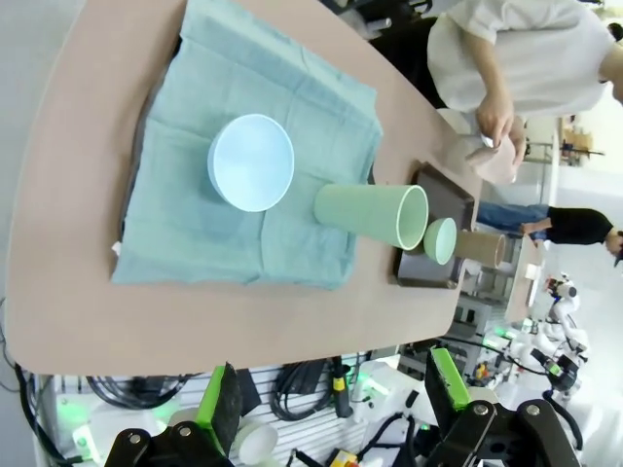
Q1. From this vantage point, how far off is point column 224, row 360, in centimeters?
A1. I'd say 54.4 centimeters.

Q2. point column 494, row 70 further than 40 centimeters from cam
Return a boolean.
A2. true

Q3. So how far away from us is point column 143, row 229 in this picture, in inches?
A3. It's roughly 14.7 inches from the lens.

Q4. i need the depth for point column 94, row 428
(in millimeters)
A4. That's 429 millimeters.

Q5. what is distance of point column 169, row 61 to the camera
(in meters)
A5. Point column 169, row 61 sits about 0.368 meters away.

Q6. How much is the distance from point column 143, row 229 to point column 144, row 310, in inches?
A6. Around 4.5 inches.

